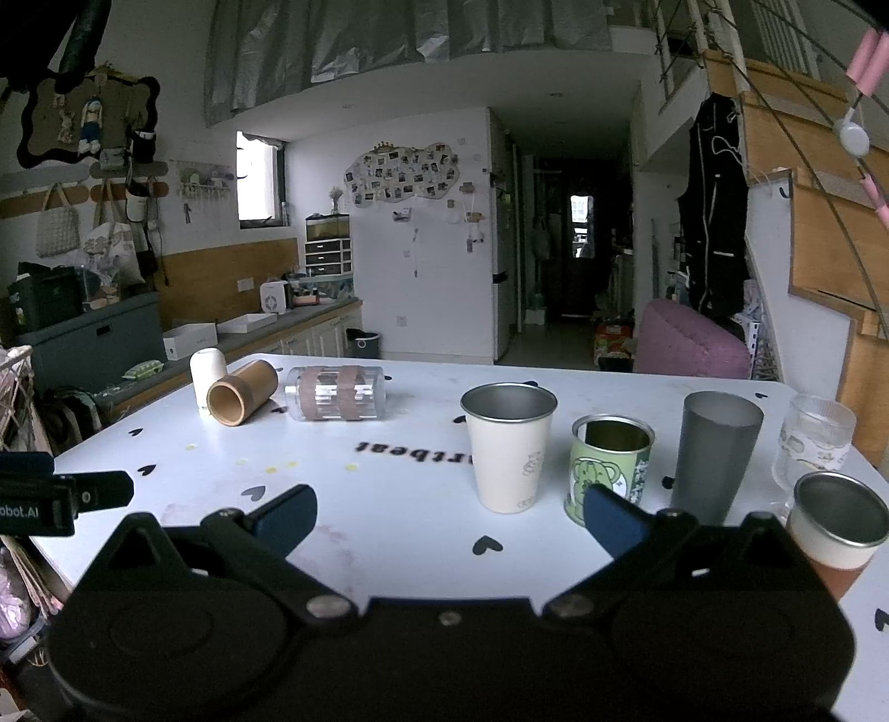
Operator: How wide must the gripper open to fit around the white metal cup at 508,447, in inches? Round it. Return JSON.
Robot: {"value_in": 3}
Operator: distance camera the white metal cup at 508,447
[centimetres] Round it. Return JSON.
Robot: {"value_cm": 32}
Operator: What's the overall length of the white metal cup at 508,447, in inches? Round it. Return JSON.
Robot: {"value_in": 5}
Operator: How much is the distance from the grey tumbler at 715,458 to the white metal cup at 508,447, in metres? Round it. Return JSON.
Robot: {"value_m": 0.17}
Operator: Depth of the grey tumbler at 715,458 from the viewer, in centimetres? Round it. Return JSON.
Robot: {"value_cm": 28}
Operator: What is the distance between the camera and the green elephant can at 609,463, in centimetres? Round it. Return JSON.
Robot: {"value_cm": 30}
